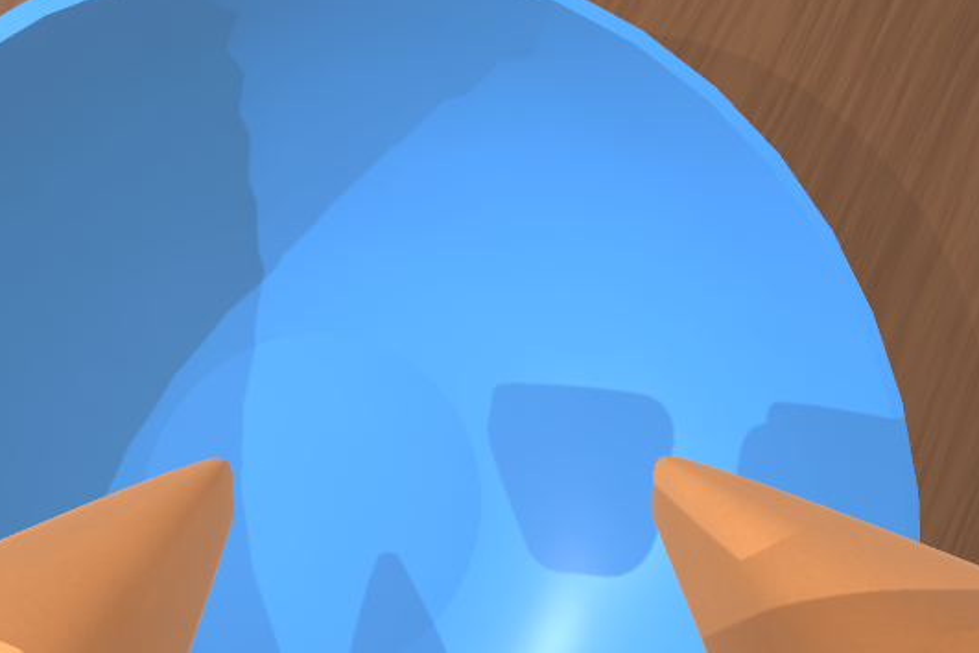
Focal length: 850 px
Measured along the approach axis, the fingertips are short of the bowl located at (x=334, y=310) by 7.4cm.
The TCP must translate sideways to align with the bowl, by 2.4cm to the left.
Pixel (x=8, y=58) lies roughly 9.0cm from the fingertips.
